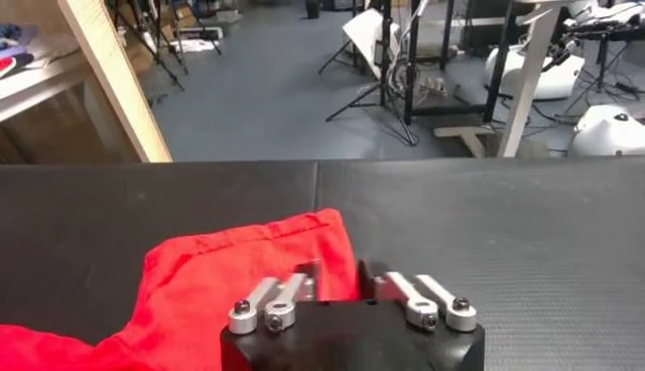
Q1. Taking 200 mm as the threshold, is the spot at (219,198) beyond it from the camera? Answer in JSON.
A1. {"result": true}

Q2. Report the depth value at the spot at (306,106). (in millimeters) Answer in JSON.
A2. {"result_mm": 2468}

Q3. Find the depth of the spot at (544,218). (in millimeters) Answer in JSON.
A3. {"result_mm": 246}

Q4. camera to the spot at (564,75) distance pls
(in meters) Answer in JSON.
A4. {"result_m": 2.102}

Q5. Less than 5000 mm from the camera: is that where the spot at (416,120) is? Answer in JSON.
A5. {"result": true}

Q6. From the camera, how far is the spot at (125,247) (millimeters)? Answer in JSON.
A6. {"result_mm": 256}

